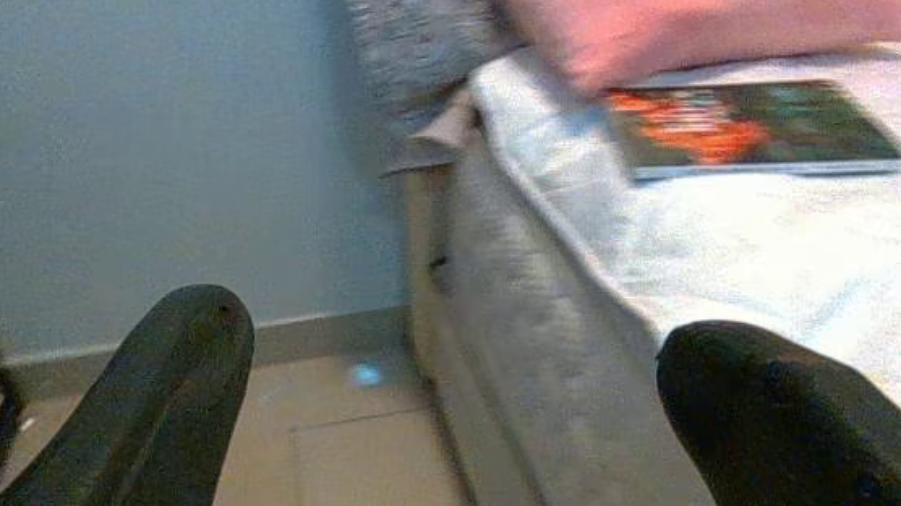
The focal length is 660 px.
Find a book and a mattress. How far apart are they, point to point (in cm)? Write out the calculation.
Book: at (804, 128), depth ≈ 54.5 cm
Mattress: at (577, 266), depth ≈ 53.3 cm
Difference across the image ≈ 22.3 cm
Depth difference = 54.5 - 53.3 = 1.2 cm
Straight-line distance = √(difference across the image² + depth difference²) = √(22.3² + 1.2²) = 22.3 cm
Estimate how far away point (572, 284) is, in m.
0.543
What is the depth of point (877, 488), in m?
0.062
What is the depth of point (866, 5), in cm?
66.4
